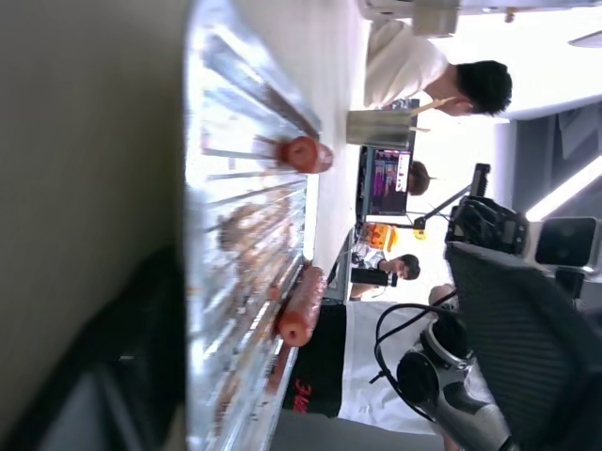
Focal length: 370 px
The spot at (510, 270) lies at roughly 7 cm from the camera.
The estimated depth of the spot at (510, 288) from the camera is 7 cm.
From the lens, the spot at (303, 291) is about 18 cm away.
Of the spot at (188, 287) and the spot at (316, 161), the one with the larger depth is the spot at (316, 161).
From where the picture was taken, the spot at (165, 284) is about 7 cm away.
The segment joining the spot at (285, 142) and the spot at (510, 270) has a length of 10 cm.
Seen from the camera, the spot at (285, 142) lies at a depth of 15 cm.
